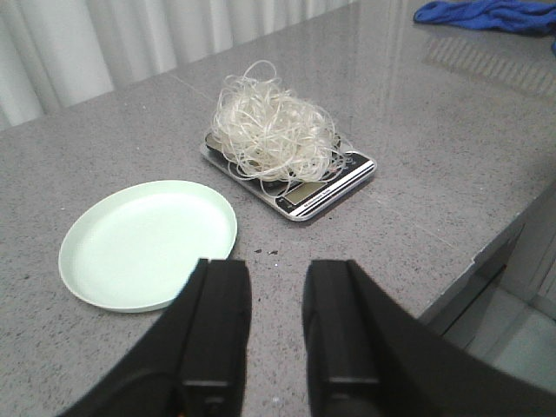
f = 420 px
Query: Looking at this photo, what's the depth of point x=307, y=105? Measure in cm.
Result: 51.9 cm
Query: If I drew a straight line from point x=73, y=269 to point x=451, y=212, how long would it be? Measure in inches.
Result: 16.2 in
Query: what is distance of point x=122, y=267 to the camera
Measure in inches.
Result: 17.5 in
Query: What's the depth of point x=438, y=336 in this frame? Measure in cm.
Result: 7.7 cm
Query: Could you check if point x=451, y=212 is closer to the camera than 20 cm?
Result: no
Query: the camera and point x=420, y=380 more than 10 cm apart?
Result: no
